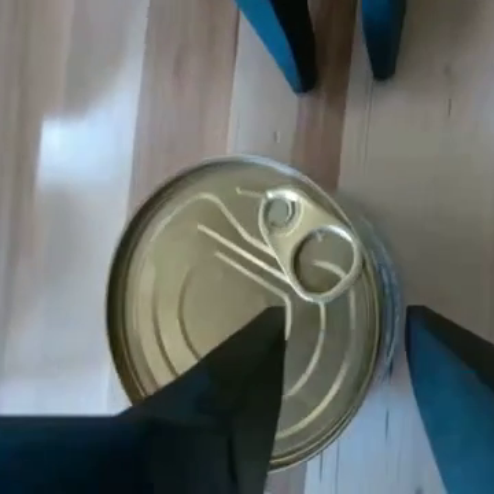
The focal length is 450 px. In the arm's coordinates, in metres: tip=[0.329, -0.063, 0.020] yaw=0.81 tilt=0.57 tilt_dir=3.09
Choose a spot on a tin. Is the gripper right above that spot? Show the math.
Tin: at (242, 242)
Going straight down, the gripper lands at: (354, 327)
Gap right in the image ≈ -0.029 m
Gap up in the image ≈ 0.022 m
Image right, in the arm's axes = (cos(yaw), sin(yaw)) = (cos(0.81), sin(0.81)) = (0.689, 0.724)
Image up, in the arm's axes = (-sin(yaw), cos(yaw)) = (-0.724, 0.689)
Move = gap right × image right + gap up × image up = -0.029 × (0.689, 0.724) + 0.022 × (-0.724, 0.689) = (-0.036, -0.006) m
New position = tip + move = (0.329, -0.063) + (-0.036, -0.006) = (0.293, -0.069) m
Length of the move = √((-0.036)² + (-0.006)²) = 0.036 m
Lined up (within 0.02 m)? 0.036 ≥ 0.02, so no
